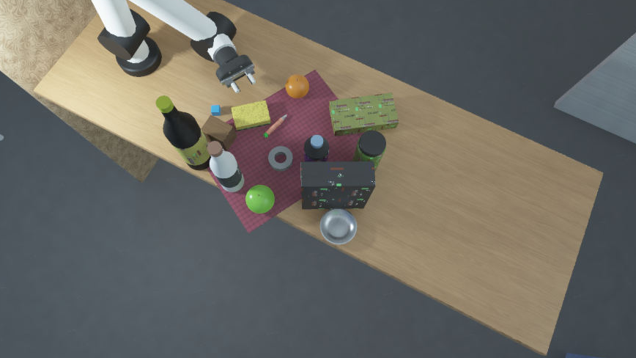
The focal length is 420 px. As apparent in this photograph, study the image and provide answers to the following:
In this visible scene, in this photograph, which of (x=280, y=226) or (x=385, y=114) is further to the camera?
(x=280, y=226)

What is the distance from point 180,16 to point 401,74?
1393mm

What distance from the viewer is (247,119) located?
1.123 meters

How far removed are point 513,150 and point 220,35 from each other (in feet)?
2.798

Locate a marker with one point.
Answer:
(274, 126)

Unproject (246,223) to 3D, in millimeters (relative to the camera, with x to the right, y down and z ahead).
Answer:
(-181, 113, 1062)

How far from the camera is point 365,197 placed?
38.61 inches

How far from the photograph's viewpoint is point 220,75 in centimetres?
108.6

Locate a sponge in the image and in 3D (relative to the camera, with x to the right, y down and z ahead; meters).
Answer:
(250, 115), at (-0.181, -0.170, 1.127)

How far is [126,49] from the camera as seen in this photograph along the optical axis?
1.059 metres

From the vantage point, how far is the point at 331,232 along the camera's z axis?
105.9 cm

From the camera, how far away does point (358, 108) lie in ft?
3.704

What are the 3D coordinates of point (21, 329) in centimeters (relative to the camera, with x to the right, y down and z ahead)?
(-123.7, 62.6, 174.2)

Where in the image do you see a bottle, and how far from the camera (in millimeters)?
(184, 134), 914 millimeters

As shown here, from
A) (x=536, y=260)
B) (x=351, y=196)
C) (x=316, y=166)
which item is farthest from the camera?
(x=536, y=260)

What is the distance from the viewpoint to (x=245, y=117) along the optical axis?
112.5 centimetres

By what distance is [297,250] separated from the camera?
6.146 feet

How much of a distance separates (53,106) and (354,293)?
1320mm

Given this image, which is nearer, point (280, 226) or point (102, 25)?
point (102, 25)

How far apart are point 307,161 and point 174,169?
3.659ft
